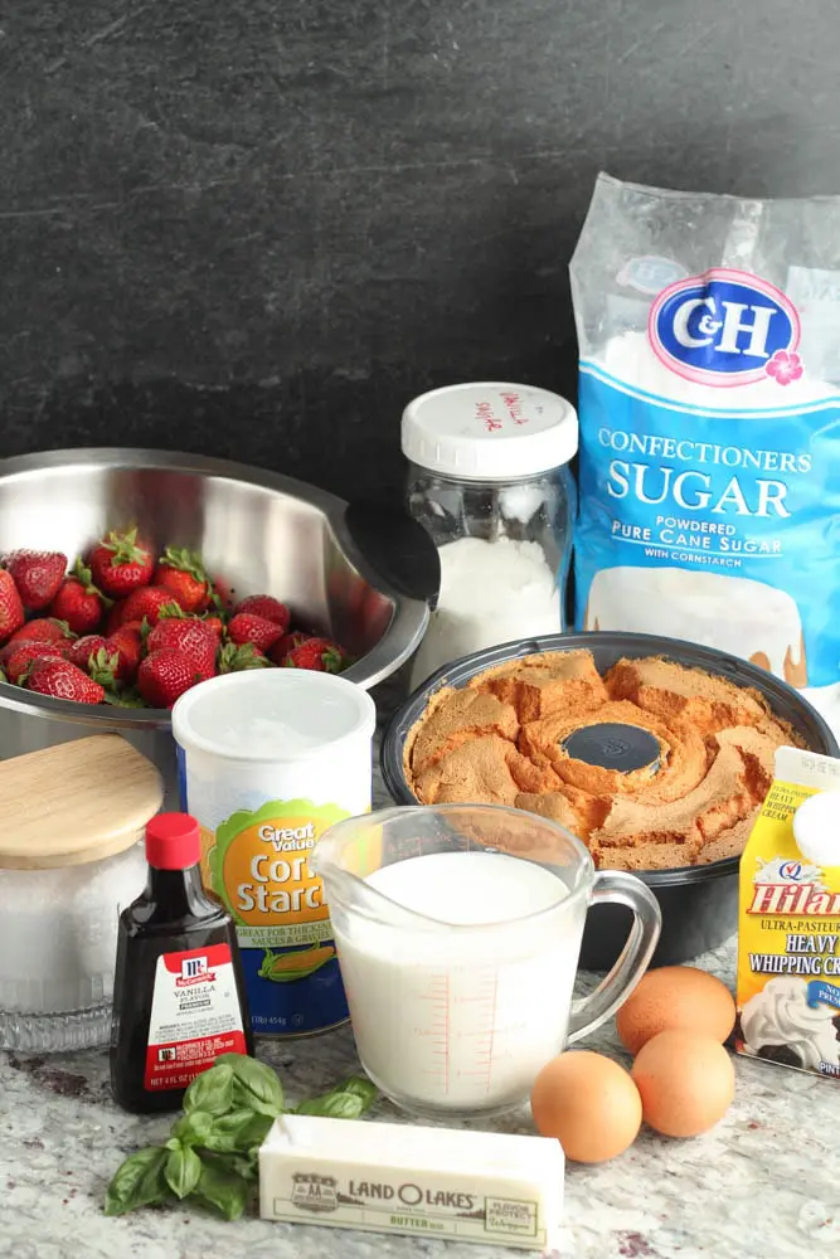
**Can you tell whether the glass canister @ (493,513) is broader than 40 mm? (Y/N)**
Y

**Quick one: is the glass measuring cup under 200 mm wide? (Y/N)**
Y

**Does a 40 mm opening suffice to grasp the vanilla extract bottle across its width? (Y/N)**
N

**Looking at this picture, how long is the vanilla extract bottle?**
124 mm

